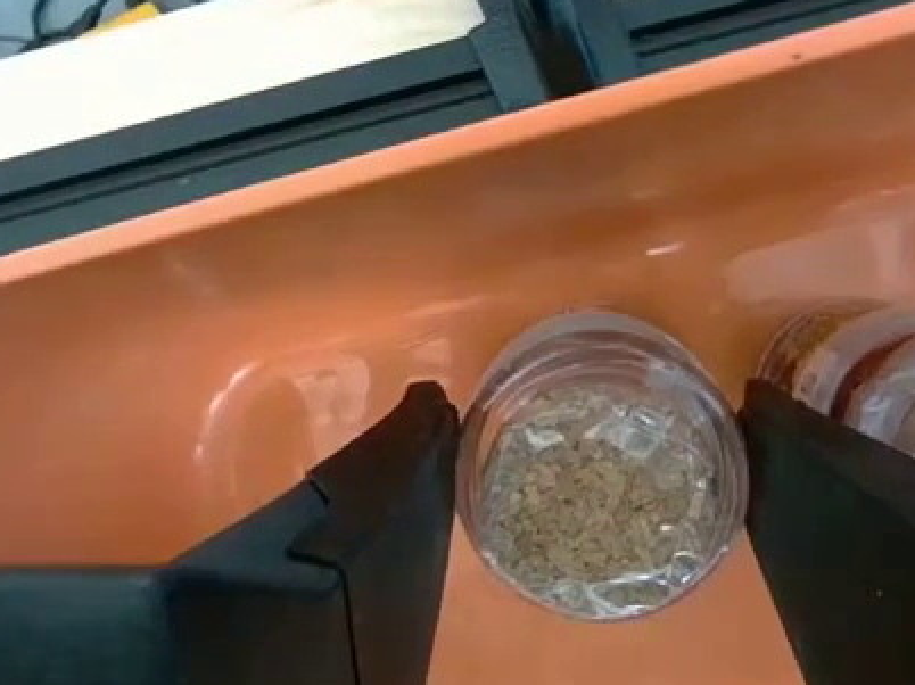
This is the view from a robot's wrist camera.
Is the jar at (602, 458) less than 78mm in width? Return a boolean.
True

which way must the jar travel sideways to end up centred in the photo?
Left

